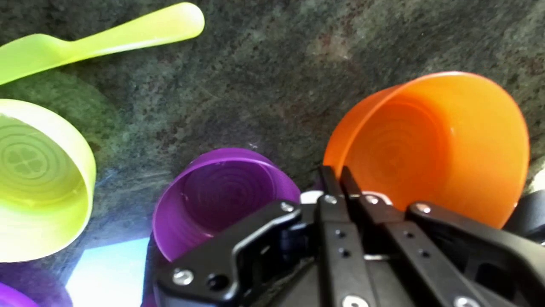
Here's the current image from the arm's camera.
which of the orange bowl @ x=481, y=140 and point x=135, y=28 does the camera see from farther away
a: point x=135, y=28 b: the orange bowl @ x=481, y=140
a
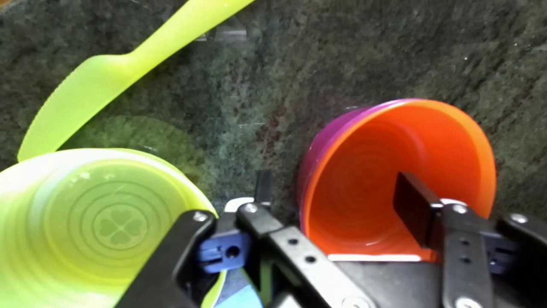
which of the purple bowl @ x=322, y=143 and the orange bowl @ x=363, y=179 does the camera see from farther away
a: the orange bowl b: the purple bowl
a
